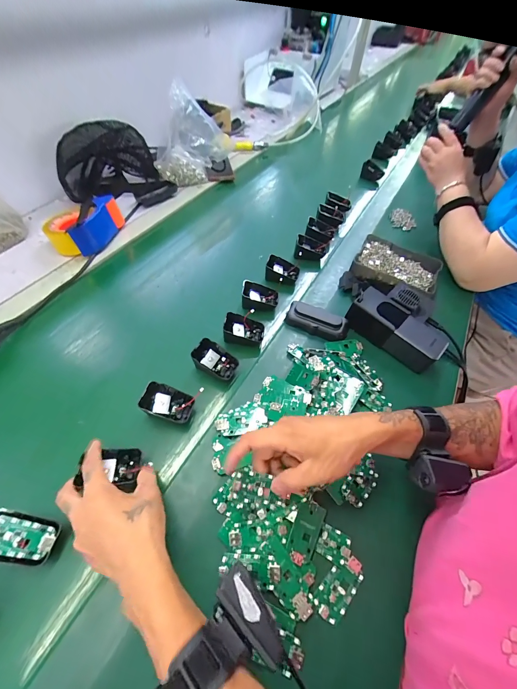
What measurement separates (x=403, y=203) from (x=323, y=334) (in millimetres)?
572

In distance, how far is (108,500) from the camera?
0.942 feet

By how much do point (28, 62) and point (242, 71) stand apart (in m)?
0.731

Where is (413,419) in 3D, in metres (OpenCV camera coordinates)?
(0.169, 0.082, 0.324)

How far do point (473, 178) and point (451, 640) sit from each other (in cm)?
89.1

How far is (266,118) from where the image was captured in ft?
3.935

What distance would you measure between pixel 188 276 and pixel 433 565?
1.990 ft

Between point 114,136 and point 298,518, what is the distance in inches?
37.78

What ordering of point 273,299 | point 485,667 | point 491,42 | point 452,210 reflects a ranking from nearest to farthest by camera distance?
1. point 485,667
2. point 273,299
3. point 452,210
4. point 491,42

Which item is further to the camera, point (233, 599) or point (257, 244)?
point (257, 244)

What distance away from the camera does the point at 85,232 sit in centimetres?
60.2

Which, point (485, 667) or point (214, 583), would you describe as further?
point (214, 583)

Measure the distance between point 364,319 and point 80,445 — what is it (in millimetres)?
616

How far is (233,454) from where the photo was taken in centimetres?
30.2

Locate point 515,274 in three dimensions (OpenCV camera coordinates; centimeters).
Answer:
(49.8, -13.6, 57.3)

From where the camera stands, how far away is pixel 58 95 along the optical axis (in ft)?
3.489

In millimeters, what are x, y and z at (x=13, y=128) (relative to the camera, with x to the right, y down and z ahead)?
(-948, -836, 1144)

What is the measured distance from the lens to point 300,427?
300mm

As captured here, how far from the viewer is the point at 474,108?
623mm

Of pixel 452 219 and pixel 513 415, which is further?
pixel 452 219

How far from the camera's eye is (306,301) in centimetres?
56.1

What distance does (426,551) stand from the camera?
0.306 meters

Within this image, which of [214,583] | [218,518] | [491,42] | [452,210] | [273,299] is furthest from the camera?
[491,42]
